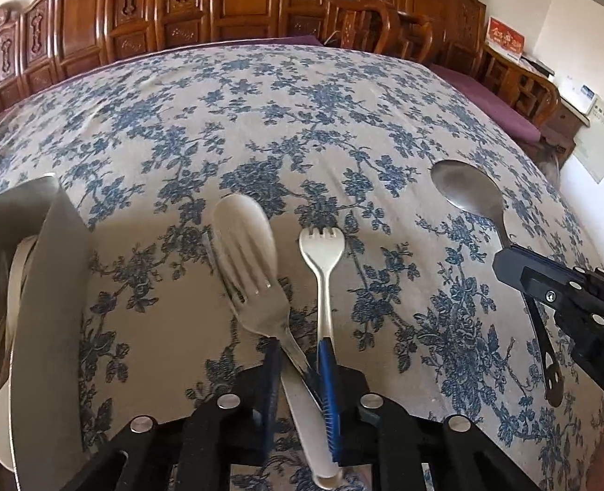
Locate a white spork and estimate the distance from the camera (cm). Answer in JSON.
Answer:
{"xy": [322, 257], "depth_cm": 16.3}

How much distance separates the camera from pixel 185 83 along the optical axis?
32.4 cm

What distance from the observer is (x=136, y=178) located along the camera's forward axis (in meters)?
0.20

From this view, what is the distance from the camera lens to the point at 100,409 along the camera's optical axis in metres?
0.10

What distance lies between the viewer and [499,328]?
0.15 metres

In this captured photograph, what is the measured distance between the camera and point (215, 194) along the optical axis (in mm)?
195

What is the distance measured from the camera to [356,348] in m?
0.14

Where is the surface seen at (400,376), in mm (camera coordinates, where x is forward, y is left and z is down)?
(131, -52, 67)

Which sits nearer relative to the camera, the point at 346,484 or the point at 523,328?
the point at 346,484

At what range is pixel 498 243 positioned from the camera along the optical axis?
202mm

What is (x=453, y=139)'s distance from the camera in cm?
30.2

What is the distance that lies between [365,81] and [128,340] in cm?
43.5

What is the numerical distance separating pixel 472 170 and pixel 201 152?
0.670 ft

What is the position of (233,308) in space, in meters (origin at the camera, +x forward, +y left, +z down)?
(0.145, 0.036, 0.033)

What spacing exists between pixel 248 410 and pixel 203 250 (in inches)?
4.40

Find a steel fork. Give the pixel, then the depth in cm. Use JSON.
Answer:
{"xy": [261, 303], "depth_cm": 14.2}

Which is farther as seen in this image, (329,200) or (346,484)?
(329,200)

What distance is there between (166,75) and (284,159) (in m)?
0.30

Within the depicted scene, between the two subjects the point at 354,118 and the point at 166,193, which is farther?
the point at 354,118
